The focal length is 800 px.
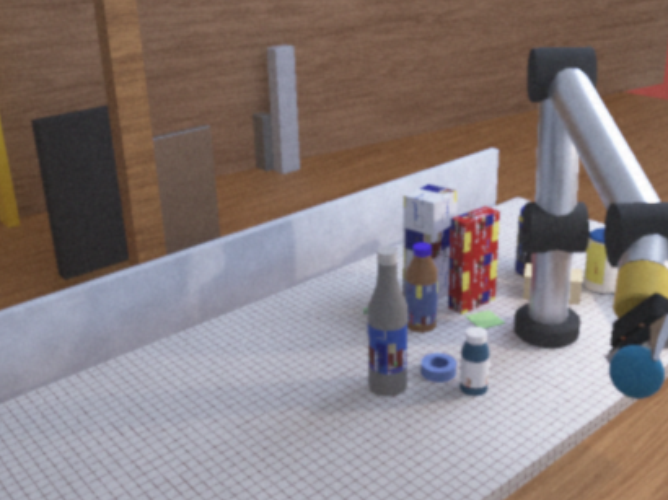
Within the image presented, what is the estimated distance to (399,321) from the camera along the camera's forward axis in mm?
1176

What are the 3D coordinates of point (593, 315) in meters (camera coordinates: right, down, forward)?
(0.465, 0.117, 1.430)

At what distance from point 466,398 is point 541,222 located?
0.983 feet

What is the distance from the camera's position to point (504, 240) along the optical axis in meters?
1.738

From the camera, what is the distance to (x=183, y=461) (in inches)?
43.41

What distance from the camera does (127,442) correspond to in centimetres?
114.5

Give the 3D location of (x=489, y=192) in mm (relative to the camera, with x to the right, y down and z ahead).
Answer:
(395, -145, 2018)

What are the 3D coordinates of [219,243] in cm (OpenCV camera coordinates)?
(-21.7, -1.2, 151.3)

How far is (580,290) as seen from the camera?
1451mm

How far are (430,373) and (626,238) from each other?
404 mm

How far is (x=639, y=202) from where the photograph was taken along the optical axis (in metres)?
1.003

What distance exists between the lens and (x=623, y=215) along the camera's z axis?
98.1 centimetres

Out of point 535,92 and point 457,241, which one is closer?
point 535,92

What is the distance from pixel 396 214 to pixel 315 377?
2.063 ft

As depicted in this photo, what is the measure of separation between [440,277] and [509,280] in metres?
0.166

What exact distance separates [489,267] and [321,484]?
56.7 cm

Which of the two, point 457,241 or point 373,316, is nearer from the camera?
point 373,316

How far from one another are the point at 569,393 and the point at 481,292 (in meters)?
0.292

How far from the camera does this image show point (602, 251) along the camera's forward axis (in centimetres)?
146.1

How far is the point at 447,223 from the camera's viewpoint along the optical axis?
1451 millimetres
